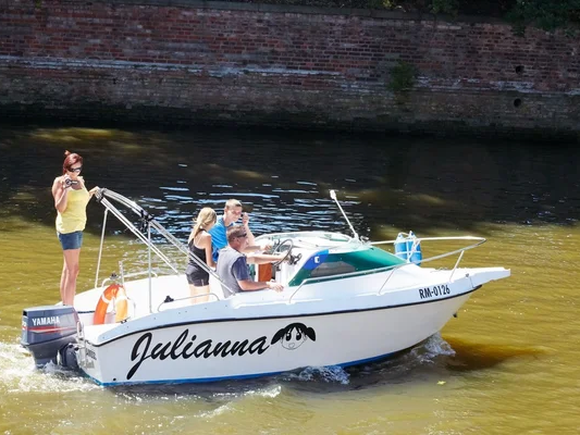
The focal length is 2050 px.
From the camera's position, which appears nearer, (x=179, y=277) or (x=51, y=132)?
(x=179, y=277)

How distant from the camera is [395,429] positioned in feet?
55.2

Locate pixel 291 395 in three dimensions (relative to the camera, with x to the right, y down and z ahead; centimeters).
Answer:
(1, 154, 1781)

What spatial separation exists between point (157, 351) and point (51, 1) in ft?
80.8

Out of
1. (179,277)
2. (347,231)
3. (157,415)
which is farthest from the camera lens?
(347,231)

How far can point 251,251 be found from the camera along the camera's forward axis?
64.5 feet

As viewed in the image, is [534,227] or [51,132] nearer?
[534,227]

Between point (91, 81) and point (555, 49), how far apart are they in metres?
9.99

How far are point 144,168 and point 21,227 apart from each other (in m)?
7.70

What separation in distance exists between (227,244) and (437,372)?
2.33 m

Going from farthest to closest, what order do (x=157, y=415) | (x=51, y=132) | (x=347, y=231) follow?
(x=51, y=132), (x=347, y=231), (x=157, y=415)

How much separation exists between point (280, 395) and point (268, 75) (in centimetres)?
2518

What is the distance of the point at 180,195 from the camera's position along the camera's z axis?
102 feet

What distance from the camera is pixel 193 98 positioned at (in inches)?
1667

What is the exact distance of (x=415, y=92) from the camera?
43.2 metres

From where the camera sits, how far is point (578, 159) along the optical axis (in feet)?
132

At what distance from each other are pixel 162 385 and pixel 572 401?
11.9ft

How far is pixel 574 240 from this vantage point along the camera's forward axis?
28.5 meters

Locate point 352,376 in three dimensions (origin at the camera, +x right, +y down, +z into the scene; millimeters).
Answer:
(574, 1474, 19004)

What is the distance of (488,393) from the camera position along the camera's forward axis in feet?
60.9

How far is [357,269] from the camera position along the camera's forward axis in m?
19.1

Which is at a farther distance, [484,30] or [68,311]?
[484,30]

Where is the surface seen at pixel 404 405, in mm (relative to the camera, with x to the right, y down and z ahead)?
(990, 1626, 17804)
